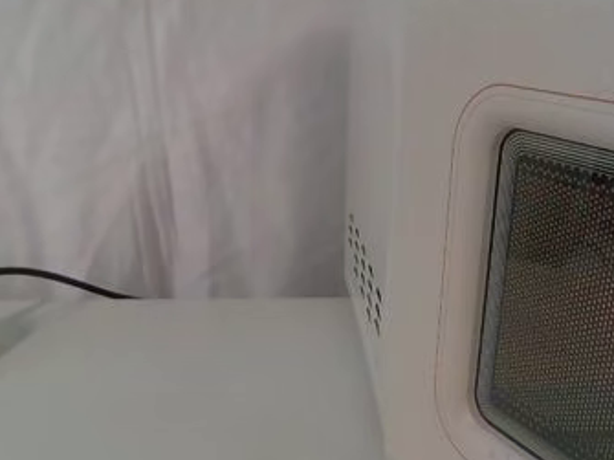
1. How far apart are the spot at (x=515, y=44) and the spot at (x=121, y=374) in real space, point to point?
35.6 centimetres
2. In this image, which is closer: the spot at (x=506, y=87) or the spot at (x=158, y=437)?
The spot at (x=506, y=87)
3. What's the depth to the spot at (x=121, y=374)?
50.3 centimetres
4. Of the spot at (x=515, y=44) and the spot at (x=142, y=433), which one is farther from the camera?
The spot at (x=142, y=433)
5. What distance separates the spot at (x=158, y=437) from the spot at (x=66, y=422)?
6.0 centimetres
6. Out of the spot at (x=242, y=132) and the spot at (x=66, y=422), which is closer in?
The spot at (x=66, y=422)
